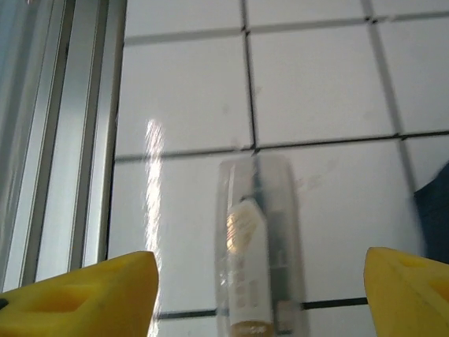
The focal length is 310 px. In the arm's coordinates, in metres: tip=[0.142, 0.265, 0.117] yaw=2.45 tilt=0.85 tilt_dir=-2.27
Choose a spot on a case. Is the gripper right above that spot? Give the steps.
Case: at (256, 250)
Where the gripper would land: (258, 271)
Error right in the picture ≈ 0.000 m
Error up in the picture ≈ 0.011 m
Picture right, in the arm's axes = (cos(yaw), sin(yaw)) = (cos(2.45), sin(2.45)) = (-0.770, 0.638)
Picture up, in the arm's axes = (-sin(yaw), cos(yaw)) = (-0.638, -0.770)
Move = error right × picture right + error up × picture up = 0.000 × (-0.770, 0.638) + 0.011 × (-0.638, -0.770) = (-0.007, -0.008) m
Goal = tip + move = (0.142, 0.265) + (-0.007, -0.008) = (0.135, 0.257) m
Length of the move = √((-0.007)² + (-0.008)²) = 0.011 m
Lined up (within 0.02 m)? 0.011 < 0.02, so yes
